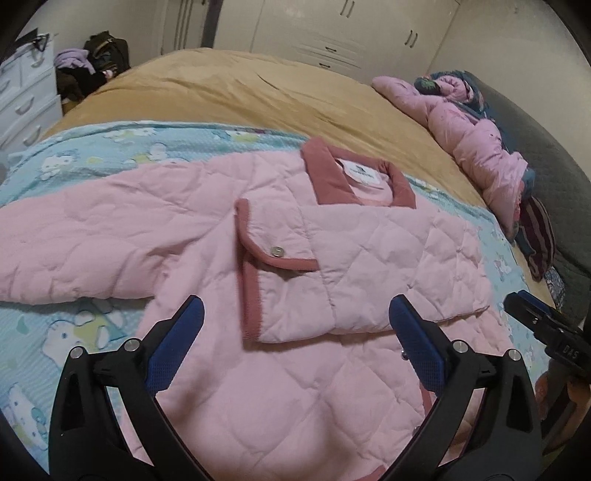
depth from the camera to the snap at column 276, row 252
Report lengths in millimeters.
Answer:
209 mm
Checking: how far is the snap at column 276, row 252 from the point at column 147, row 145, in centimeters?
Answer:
30.8 cm
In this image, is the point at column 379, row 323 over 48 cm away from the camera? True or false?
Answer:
false
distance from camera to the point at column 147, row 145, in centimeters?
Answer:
30.9 cm
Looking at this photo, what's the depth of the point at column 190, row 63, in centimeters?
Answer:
70.5 cm
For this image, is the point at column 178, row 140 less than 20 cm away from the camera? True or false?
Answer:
false
